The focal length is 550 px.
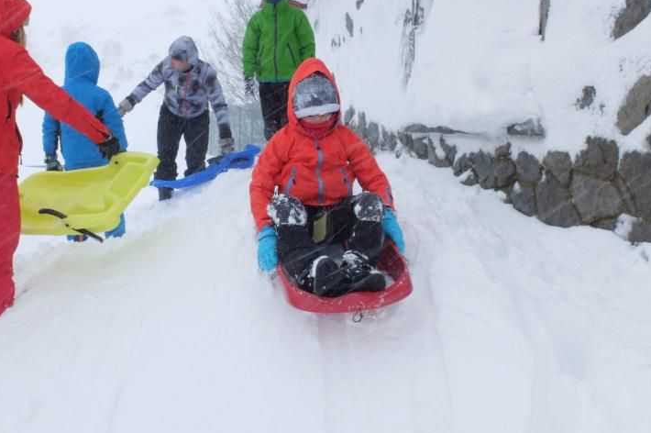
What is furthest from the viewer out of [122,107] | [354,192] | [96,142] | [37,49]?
[37,49]

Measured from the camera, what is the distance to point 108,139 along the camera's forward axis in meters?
2.86

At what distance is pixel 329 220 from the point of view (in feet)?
9.45

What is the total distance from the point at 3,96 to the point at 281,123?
3.01m

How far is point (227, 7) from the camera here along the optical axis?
1992 centimetres

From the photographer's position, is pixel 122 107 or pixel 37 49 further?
pixel 37 49

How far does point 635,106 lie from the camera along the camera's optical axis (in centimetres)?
246

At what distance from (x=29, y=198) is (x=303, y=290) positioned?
1843mm

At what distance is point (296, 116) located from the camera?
293cm

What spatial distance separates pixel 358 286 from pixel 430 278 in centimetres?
60

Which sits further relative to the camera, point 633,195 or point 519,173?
point 519,173

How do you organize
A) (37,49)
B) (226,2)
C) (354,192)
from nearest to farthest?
(354,192) → (226,2) → (37,49)

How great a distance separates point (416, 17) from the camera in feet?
14.3

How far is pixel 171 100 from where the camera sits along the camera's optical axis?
4.89 meters

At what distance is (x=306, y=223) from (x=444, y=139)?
66.7 inches

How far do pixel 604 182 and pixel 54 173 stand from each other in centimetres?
307

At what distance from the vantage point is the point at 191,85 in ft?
15.8

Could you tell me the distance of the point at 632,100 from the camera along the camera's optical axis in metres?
2.47

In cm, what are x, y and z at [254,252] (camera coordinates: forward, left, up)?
(302, 40, -20)

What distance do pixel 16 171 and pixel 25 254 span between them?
1.29 meters

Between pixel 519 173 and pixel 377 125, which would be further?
pixel 377 125

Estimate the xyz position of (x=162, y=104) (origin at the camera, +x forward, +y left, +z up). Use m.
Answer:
(5.13, 1.57, 1.09)

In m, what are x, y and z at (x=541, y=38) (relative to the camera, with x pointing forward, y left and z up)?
(2.97, -1.14, 0.94)
